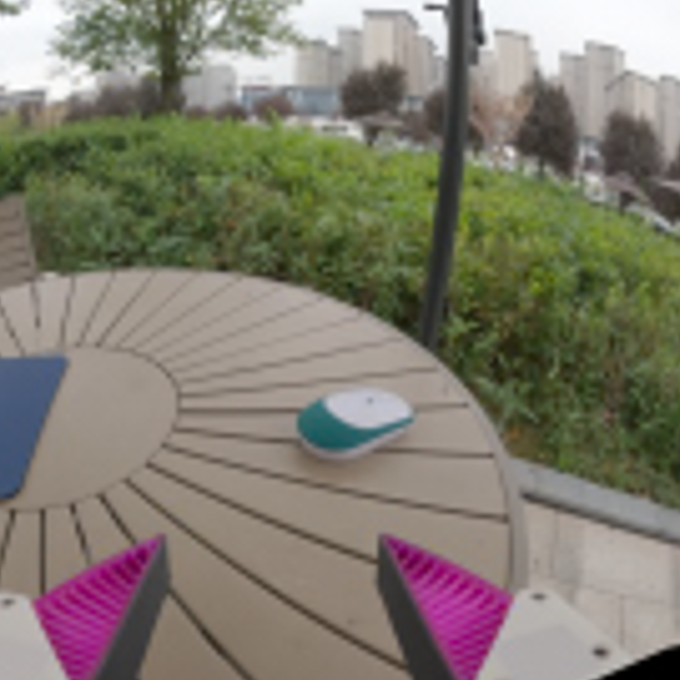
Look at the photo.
Estimate how far from the lens the point at column 516, row 329 is. Measure in meters. A rough figure will do.
Answer:
I'd estimate 1.6 m.
If you measured from the camera, how much farther would the point at column 219, row 219 be than the point at column 98, row 546? Measure in meters. A rough figure will do.
Answer:
Around 1.8 m, I think.
the camera and the point at column 622, row 481 more than 3.1 m apart? Write 1 for yes and 0 for no.
Answer:
0
checking depth order, the point at column 83, row 415 or the point at column 591, row 410 nearer the camera?
Answer:
Should be the point at column 83, row 415.
Quick check: how far is the point at column 98, row 546 from the point at column 219, row 219? Measure in meters. A rough figure will do.
Answer:
Looks like 2.0 m.
